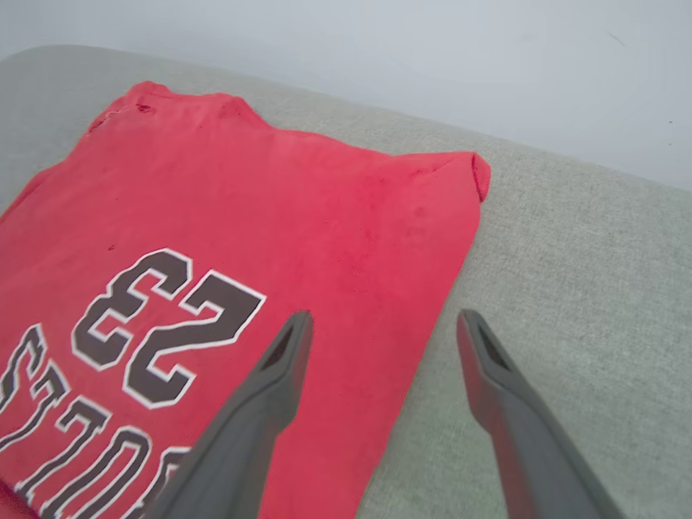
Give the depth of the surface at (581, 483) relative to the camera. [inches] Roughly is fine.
2 inches

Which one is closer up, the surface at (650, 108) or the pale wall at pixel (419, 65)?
the surface at (650, 108)

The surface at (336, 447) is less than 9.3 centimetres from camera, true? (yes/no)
no

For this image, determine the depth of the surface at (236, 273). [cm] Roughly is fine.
23 centimetres

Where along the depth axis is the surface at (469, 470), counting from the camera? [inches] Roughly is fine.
7 inches

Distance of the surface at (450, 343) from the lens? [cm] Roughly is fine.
20 centimetres

